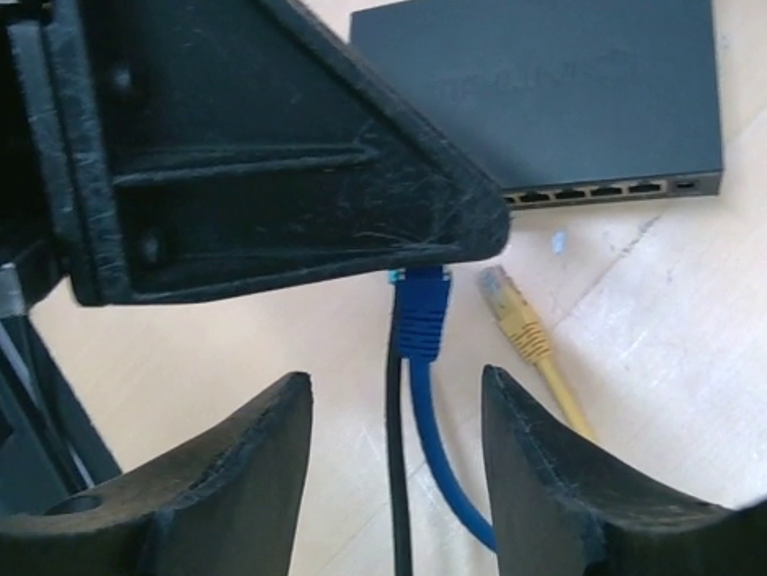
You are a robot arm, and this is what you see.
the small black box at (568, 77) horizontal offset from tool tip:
right 7cm
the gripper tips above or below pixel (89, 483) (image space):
above
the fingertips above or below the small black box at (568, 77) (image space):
below
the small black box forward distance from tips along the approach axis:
16cm
